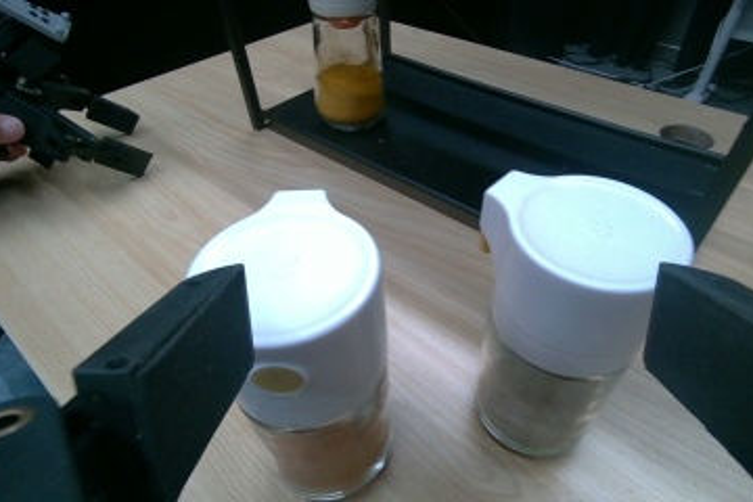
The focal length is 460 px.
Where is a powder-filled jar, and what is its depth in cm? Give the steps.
Position in the image: (350, 88)
Edges: (319, 65), (382, 62)
Span in the image = √((382 - 319)² + (65 - 62)²) = 63 px
Physical span ≈ 5.4 cm
Depth = focal length × physical span / span in the image = 460 × 5.4 / 63 = 39.4 cm
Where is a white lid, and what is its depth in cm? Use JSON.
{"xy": [584, 235], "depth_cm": 15.0}
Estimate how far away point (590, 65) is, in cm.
207.0
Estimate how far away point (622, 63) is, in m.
2.088
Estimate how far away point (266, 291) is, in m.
0.133
